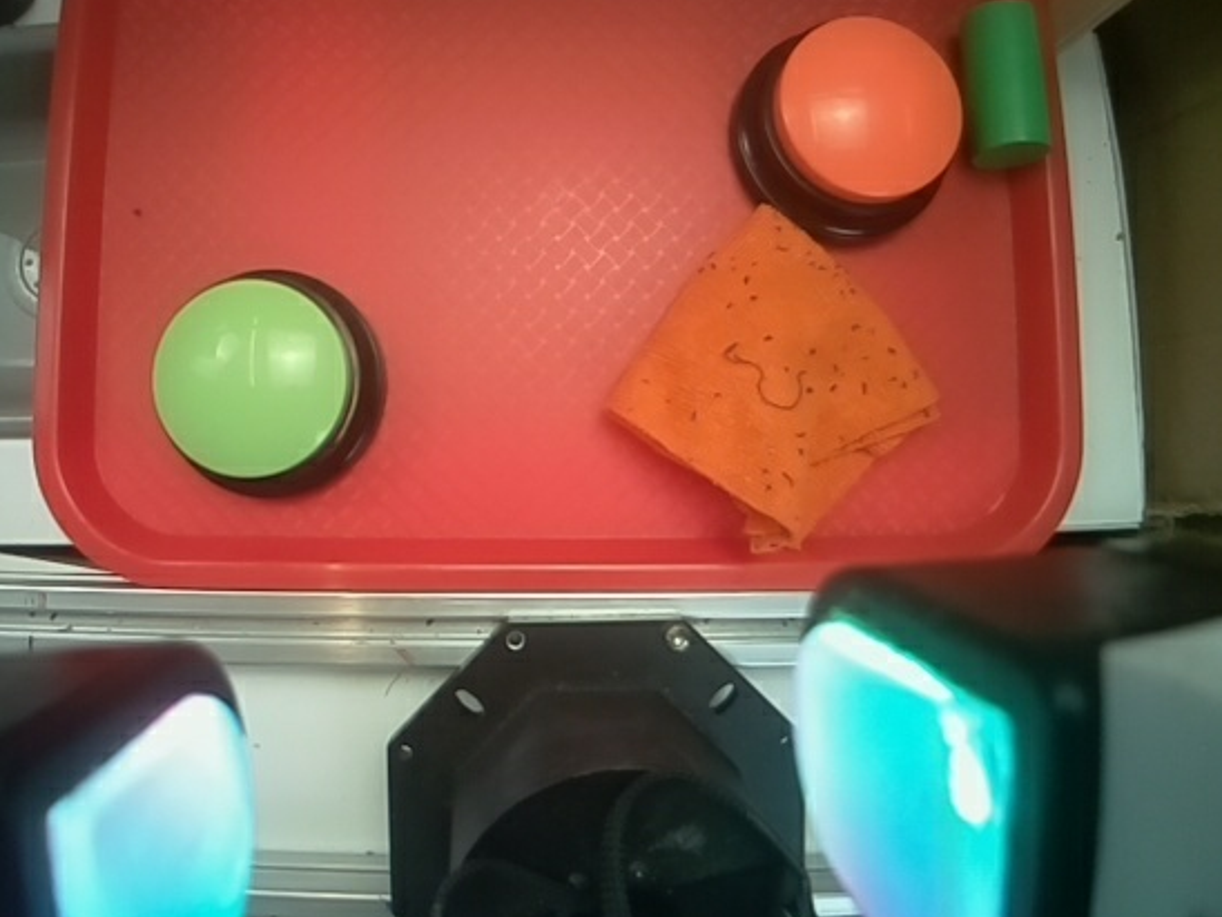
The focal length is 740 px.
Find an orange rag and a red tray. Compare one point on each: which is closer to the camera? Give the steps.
Orange rag: at (774, 373), depth ≈ 25.4 cm
Red tray: at (520, 148), depth ≈ 29.6 cm
Comparison: 25.4 < 29.6
Answer: orange rag
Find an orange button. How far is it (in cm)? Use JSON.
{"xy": [870, 105], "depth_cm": 26.1}
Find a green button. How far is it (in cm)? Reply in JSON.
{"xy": [253, 378], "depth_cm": 25.7}
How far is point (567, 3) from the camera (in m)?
0.299
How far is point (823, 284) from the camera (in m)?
0.273
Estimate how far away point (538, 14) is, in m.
0.299
